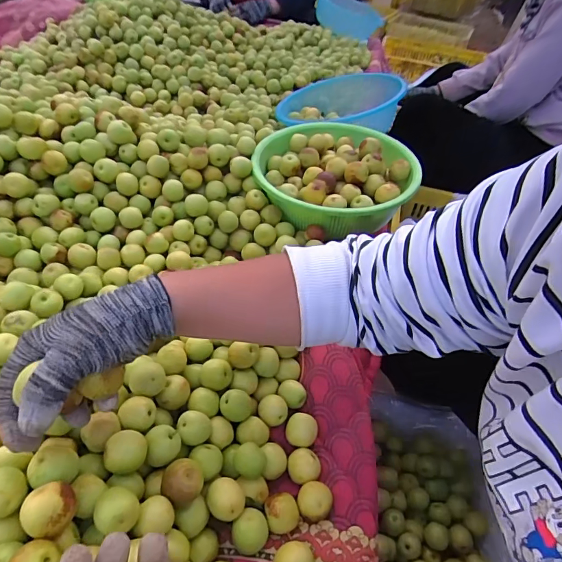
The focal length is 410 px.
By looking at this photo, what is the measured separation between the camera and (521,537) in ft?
0.863

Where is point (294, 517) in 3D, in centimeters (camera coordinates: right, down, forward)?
(1.2, 21.5, 37.1)

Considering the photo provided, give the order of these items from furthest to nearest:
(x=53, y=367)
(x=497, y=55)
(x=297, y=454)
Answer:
(x=497, y=55), (x=297, y=454), (x=53, y=367)

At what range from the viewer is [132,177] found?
62.8 cm

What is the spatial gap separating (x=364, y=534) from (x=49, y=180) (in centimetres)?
65.5

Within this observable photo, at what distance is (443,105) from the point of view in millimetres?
1012

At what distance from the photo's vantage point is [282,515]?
1.210 ft

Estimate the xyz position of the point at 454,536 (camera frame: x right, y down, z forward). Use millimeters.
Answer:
(236, 348, 557)

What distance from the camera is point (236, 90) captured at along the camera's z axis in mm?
993

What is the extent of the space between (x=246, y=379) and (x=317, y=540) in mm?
166

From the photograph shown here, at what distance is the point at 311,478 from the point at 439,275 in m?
0.238

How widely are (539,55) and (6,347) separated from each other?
113.3cm

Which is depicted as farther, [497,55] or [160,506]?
[497,55]

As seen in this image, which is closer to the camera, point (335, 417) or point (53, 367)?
point (53, 367)

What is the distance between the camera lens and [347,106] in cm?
109.1

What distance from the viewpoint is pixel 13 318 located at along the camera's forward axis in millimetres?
435

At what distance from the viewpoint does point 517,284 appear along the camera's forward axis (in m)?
0.237

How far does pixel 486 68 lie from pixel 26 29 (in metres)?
1.504

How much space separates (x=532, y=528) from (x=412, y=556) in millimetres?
336

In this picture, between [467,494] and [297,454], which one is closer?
[297,454]

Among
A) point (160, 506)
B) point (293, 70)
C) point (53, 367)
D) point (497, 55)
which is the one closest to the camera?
point (53, 367)

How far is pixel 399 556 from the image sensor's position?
0.541m

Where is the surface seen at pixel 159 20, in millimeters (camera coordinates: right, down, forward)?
(-337, -721, 1131)
